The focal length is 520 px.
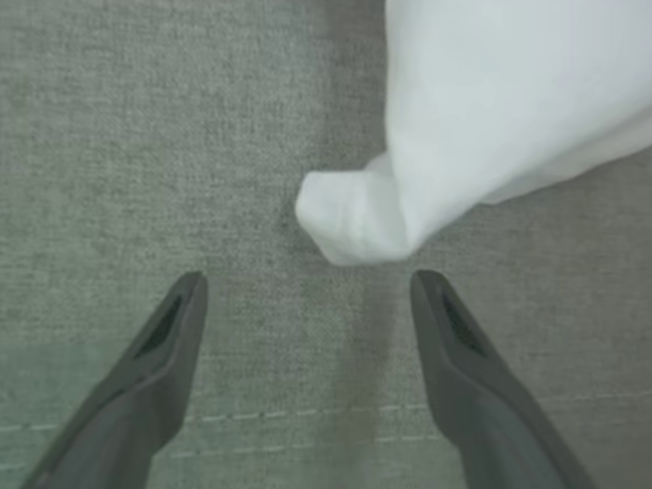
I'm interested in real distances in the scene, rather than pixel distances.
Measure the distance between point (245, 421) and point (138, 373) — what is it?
1.30 inches

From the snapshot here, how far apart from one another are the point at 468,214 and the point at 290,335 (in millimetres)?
54

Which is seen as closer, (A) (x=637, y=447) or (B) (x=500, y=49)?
(B) (x=500, y=49)

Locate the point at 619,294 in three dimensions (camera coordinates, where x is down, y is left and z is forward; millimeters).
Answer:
(13, -78, 137)

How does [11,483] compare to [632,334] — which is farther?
[632,334]

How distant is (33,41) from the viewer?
0.348 feet

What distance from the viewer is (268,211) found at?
113mm

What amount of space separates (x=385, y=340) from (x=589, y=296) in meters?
0.058

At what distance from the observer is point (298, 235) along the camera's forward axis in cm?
11.4

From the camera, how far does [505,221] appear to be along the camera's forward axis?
0.432 ft

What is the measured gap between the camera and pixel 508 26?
0.295 ft

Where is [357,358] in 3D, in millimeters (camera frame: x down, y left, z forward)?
(26, -7, 114)

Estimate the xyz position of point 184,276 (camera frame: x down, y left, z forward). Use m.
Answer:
(0.006, 0.027, 0.100)

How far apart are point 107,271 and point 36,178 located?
23 millimetres

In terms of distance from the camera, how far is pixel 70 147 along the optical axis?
103 mm

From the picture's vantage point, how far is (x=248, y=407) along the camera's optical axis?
10.6 cm

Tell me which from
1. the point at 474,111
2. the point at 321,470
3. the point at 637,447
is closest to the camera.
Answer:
the point at 474,111

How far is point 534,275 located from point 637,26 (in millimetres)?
59

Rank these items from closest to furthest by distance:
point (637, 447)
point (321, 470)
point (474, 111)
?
point (474, 111)
point (321, 470)
point (637, 447)

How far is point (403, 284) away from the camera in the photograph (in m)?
0.119

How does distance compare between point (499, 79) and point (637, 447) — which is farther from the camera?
point (637, 447)

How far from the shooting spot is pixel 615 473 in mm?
130

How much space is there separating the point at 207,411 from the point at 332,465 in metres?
0.030
